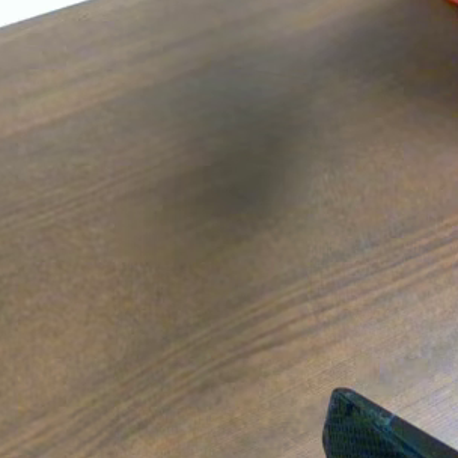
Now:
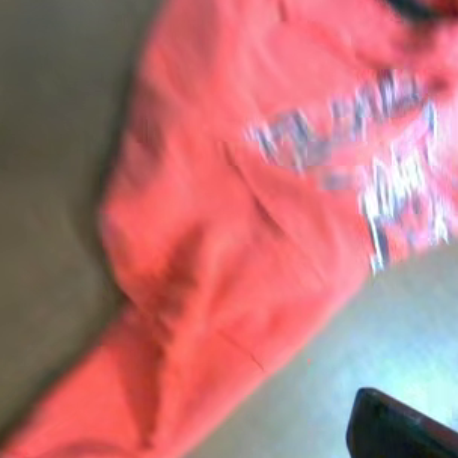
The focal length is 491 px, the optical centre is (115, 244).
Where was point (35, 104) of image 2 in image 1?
[212, 166]
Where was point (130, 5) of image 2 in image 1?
[299, 84]
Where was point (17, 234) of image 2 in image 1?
[191, 271]
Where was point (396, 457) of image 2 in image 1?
on the gripper
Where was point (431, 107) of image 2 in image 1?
out of view
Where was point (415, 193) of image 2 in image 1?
out of view
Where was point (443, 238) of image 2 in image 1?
out of view
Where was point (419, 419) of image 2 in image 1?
on the gripper
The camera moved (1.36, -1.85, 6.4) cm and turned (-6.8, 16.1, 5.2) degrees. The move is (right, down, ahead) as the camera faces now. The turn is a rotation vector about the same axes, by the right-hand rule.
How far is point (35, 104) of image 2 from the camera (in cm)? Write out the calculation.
Match in image 1: (212, 166)
Lens distortion: small
Without the rotation = (212, 166) rotated by (6.8, -16.1, -5.2) degrees = (63, 104)
Parallax in x = 63 − 35 = 28 px
Pixels from centre = 63 − 115 = -52 px
Depth = (focal length × move right − pixels from centre × move ahead) ÷ parallax = (491 × 1.36 − (-52) × 6.4) ÷ 28 = (667.76 − (-332.8)) ÷ 28 = 1000.56 ÷ 28 = 35.7 cm
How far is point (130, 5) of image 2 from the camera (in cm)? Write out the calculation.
Match in image 1: (299, 84)
Lens distortion: small
Without the rotation = (299, 84) rotated by (6.8, -16.1, -5.2) degrees = (141, 18)
Parallax in y = 18 − 5 = 13 px
Pixels from centre = 18 − 244 = -226 px
Depth = (focal length × move down − pixels from centre × move ahead) ÷ parallax = (491 × (-1.85) − (-226) × 6.4) ÷ 13 = (-908.35 − (-1446.4)) ÷ 13 = 538.05 ÷ 13 = 41.4 cm
